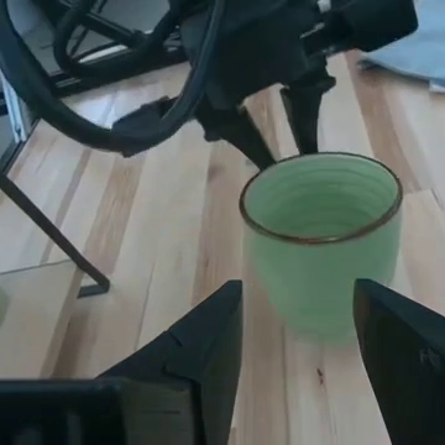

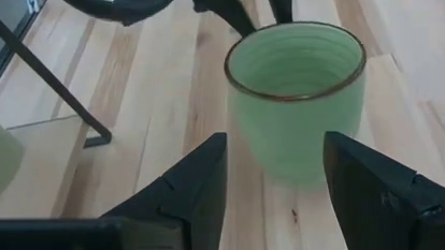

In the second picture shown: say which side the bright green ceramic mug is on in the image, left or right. right
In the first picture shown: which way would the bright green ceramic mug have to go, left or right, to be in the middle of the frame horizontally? left
